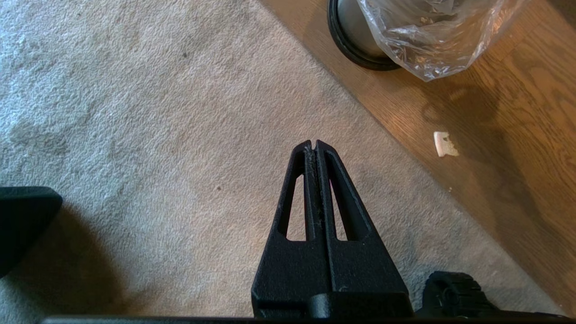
Estimate the true distance between pixel (252, 132) and pixel (459, 163). Use millimetres. Say it as you would aloud.
Answer: four hundred forty-six millimetres
Pixel (127, 255) is how far from pixel (213, 93)? Use millimetres. Say it as you would aloud.
Answer: three hundred ninety-four millimetres
What is the distance between pixel (271, 143) and pixel (454, 217), measured point to point? Use millimetres. Say it as you would aloud.
Answer: four hundred twenty-six millimetres
Give the depth of pixel (459, 163) relative to the camera. Use millimetres. Say it as you would aloud.
Answer: six hundred twenty-seven millimetres
Estimate the distance from the camera to pixel (271, 143). Use millimetres. Say it as you would aloud.
Answer: six hundred seventeen millimetres
